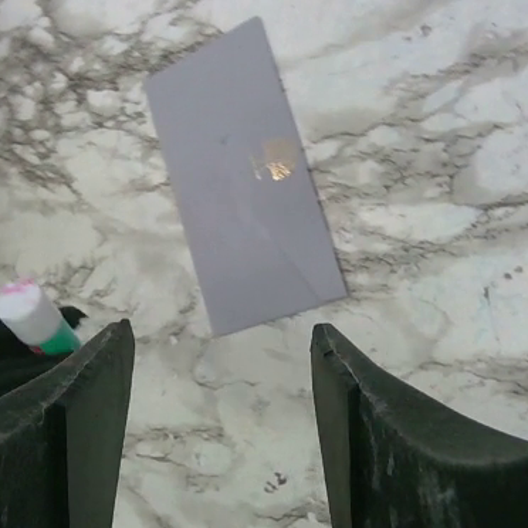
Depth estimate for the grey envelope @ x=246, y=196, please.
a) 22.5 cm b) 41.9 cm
b) 41.9 cm
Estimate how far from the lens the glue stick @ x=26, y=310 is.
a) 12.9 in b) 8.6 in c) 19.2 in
b) 8.6 in
